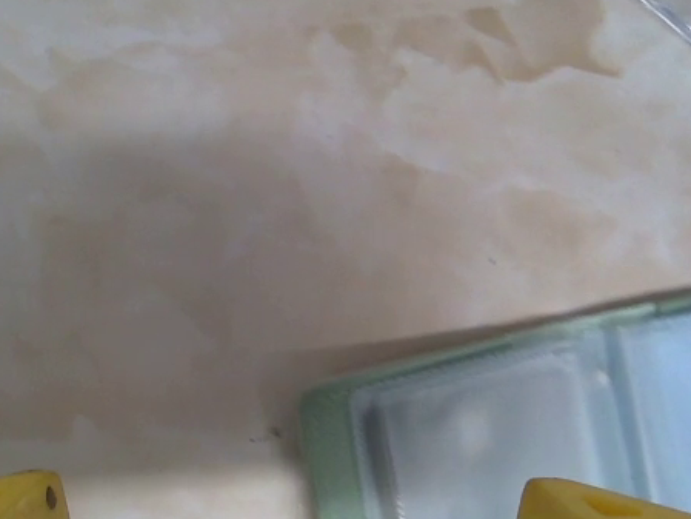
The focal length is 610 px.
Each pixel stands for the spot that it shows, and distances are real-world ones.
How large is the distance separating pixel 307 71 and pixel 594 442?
0.120 m

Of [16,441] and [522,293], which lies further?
[522,293]

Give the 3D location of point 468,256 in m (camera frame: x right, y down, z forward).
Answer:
(0.032, -0.001, 0.161)

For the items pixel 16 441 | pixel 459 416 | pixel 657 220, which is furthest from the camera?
pixel 657 220

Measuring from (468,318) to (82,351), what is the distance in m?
0.096

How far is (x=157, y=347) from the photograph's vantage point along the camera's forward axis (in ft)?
0.462

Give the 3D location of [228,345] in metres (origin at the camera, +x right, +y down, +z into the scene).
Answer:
(-0.028, 0.021, 0.145)

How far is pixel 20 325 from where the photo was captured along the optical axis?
134 millimetres

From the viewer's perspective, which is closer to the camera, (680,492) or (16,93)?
(16,93)

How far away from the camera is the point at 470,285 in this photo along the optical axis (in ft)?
0.526

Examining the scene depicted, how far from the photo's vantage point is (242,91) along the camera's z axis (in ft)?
0.491

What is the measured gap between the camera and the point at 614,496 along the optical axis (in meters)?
0.085

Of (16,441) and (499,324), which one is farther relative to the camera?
(499,324)

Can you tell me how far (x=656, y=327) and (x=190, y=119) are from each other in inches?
5.27

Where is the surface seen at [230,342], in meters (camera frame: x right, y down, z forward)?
(-0.028, 0.020, 0.145)

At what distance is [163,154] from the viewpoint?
5.68 inches

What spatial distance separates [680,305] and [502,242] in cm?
5.5

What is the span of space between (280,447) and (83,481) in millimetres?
47

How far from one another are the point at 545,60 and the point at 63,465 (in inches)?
6.31

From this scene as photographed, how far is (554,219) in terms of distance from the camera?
16.7 centimetres

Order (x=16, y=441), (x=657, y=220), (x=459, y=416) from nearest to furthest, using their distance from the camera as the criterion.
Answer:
(x=16, y=441) < (x=459, y=416) < (x=657, y=220)

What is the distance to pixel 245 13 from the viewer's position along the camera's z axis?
151 millimetres

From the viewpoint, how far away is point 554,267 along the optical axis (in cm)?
16.6
